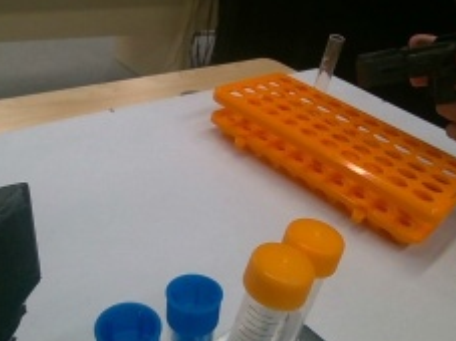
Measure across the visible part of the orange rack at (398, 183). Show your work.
True size ≈ 23.7 cm
Edge pixels: (215, 94), (450, 212)
Size in pixels = √((450 − 215)² + (212 − 94)²) = 263 px
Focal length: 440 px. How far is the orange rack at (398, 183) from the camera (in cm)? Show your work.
Distance from the camera = focal length × true size ÷ size in pixels = 440 × 23.7 ÷ 263 = 39.7 cm
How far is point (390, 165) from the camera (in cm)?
38.8
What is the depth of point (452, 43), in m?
0.384
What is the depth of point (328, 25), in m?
1.370
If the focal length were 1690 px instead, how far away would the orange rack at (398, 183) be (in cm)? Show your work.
Distance from the camera = focal length × true size ÷ size in pixels = 1690 × 23.7 ÷ 263 = 152.3 cm
